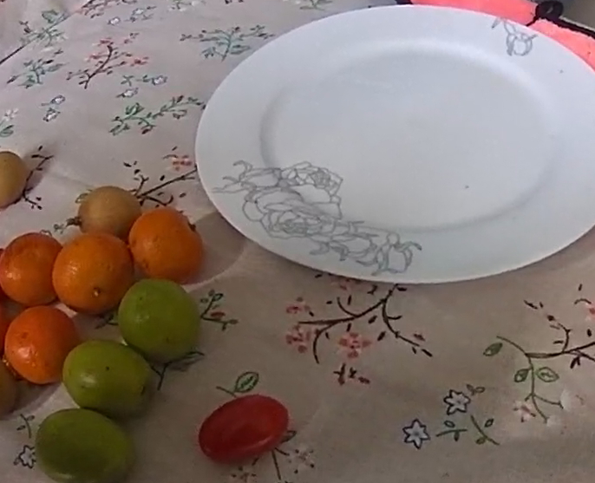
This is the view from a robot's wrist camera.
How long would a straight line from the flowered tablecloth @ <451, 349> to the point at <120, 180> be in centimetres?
17.9 cm
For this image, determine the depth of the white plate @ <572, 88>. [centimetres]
30.4 cm
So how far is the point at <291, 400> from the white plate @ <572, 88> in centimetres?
21.2 cm
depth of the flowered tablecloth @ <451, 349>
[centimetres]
23.2 cm
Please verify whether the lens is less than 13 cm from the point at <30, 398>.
no
